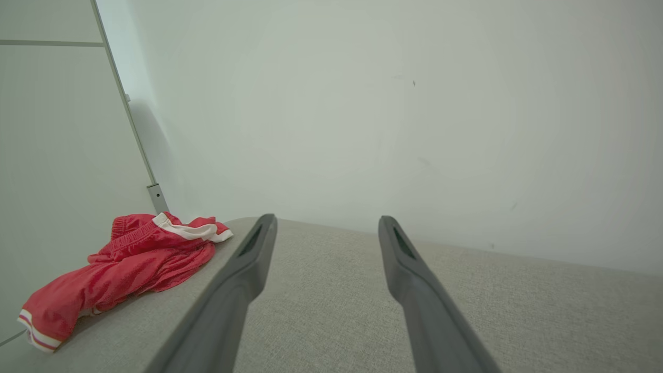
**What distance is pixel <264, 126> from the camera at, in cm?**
75.2 centimetres from the camera.

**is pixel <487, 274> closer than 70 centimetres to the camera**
yes

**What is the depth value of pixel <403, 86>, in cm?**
Approximately 51.6 centimetres.

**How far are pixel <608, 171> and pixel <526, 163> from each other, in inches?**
My estimate is 4.5 inches.

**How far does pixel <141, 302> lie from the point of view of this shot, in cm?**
Around 33.8 centimetres.

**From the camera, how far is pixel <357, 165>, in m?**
Roughly 0.630 metres.

